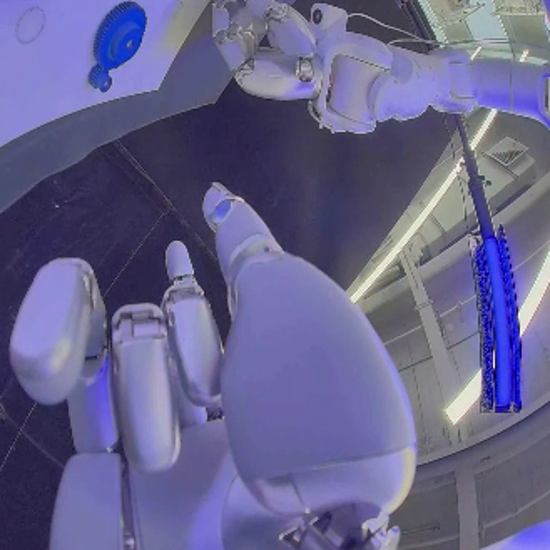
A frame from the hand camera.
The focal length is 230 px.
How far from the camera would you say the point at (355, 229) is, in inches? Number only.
52
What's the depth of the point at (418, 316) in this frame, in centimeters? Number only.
250
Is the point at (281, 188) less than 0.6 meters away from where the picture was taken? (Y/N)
N.
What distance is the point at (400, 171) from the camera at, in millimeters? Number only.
1222
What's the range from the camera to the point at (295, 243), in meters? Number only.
1.24
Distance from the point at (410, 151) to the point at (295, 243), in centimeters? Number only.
86
